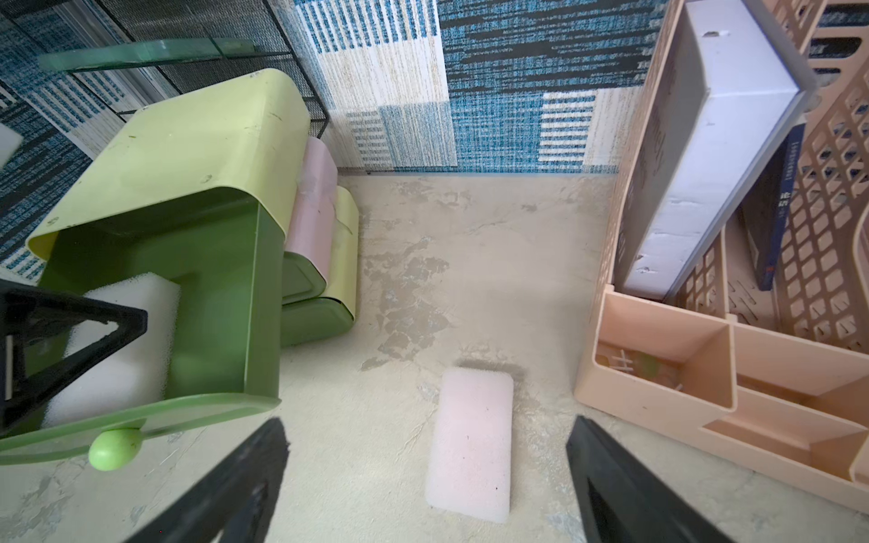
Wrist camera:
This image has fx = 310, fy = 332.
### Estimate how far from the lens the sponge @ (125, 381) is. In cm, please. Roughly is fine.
Approximately 22 centimeters

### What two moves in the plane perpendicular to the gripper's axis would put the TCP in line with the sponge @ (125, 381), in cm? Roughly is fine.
22 centimeters to the left, then 8 centimeters down

